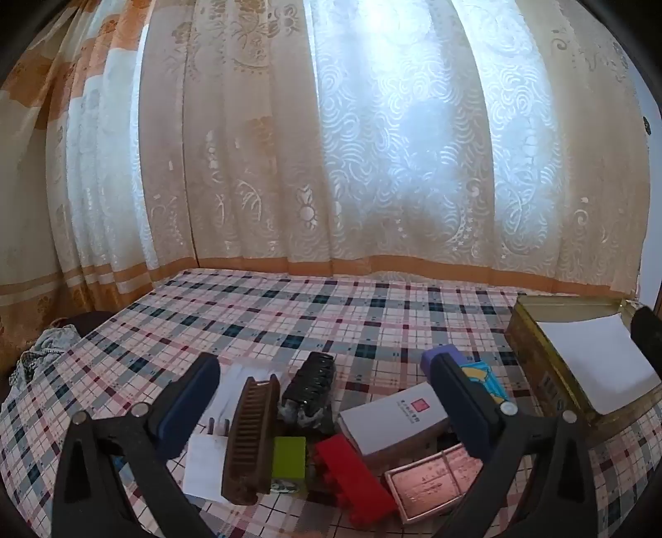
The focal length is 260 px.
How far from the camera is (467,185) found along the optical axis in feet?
1.03

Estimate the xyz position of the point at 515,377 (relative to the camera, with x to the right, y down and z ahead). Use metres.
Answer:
(0.198, 0.097, 0.193)

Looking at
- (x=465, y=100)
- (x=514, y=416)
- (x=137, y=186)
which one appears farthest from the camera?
(x=137, y=186)

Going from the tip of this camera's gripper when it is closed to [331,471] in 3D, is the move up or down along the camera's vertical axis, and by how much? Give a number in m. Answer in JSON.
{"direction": "down", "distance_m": 0.073}

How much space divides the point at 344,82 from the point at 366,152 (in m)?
0.12

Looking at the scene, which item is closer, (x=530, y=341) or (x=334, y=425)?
(x=334, y=425)

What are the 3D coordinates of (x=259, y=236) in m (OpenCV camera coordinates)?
(-0.122, -0.087, 0.460)

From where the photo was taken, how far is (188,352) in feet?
0.87

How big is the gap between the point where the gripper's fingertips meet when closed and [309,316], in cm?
20.5

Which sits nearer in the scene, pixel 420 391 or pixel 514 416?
pixel 514 416

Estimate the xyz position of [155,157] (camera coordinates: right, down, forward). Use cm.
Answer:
(-35.8, -26.7, 40.3)

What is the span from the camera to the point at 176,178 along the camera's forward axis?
1.422 feet

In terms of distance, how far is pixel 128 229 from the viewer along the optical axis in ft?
1.64

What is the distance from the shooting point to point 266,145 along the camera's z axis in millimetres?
375

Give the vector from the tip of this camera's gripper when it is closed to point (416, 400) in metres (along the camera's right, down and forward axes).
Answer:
(0.069, 0.052, 0.034)

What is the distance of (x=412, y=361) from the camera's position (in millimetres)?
243

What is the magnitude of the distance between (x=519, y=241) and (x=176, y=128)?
0.68 meters

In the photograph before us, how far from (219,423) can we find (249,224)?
0.37 metres

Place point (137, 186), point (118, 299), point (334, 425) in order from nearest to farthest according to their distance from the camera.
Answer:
point (334, 425) < point (137, 186) < point (118, 299)

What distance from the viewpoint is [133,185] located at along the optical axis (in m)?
0.43

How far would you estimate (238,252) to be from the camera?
490 millimetres

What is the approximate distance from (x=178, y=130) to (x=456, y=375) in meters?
0.58

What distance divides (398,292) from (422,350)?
0.14 m

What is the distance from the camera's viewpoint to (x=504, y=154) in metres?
0.28

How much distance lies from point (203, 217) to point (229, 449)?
0.46 m

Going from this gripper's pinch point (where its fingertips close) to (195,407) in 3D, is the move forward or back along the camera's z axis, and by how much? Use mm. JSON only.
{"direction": "back", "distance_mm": 54}

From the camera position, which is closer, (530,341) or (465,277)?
(530,341)
